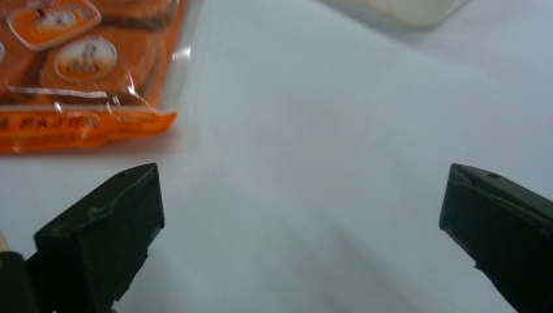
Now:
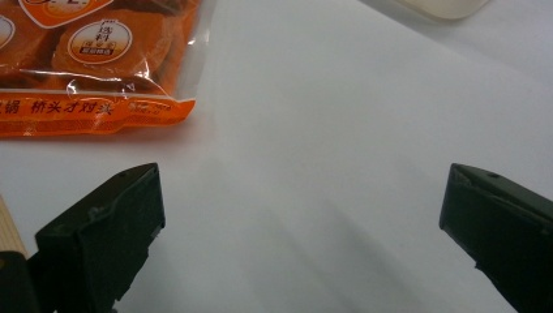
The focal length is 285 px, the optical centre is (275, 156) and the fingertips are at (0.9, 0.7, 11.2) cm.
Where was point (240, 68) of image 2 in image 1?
[221, 79]
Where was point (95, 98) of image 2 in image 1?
[82, 113]
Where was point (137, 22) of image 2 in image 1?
[122, 39]
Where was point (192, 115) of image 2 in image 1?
[175, 125]
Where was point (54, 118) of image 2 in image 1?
[42, 133]
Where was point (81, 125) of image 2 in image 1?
[68, 139]
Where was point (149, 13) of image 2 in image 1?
[133, 30]
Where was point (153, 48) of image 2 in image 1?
[137, 64]
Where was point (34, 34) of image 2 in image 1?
[23, 54]
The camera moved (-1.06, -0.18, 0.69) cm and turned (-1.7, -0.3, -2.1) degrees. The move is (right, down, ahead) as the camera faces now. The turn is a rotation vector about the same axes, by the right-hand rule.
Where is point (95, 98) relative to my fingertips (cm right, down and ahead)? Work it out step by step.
Match in image 1: (82, 113)
Lens distortion: small, but the point shifts too little to triangulate reliably
Depth by eye ≈ 15.3 cm
Right of the camera = (x - centre x) * depth / focal length = (95 - 275) * 15.3 / 285 = -9.7 cm
Down from the camera = (y - centre y) * depth / focal length = (98 - 156) * 15.3 / 285 = -3.1 cm
Offset = (right, down, depth) - fingertips = (-9.7, -3.1, 15.3) - (0.9, 0.7, 11.2) = (-10.6, -3.8, 4.1) cm
Is that point where the fingertips would close? no
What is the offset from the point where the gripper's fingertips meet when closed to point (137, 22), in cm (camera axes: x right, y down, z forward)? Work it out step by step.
Match in image 1: (122, 39)
Lens distortion: small, but the point shifts too little to triangulate reliably
Depth by eye ≈ 17.8 cm
Right of the camera = (x - centre x) * depth / focal length = (137 - 275) * 17.8 / 285 = -8.6 cm
Down from the camera = (y - centre y) * depth / focal length = (22 - 156) * 17.8 / 285 = -8.4 cm
Offset = (right, down, depth) - fingertips = (-8.6, -8.4, 17.8) - (0.9, 0.7, 11.2) = (-9.5, -9.1, 6.6) cm
Is that point where the fingertips would close? no
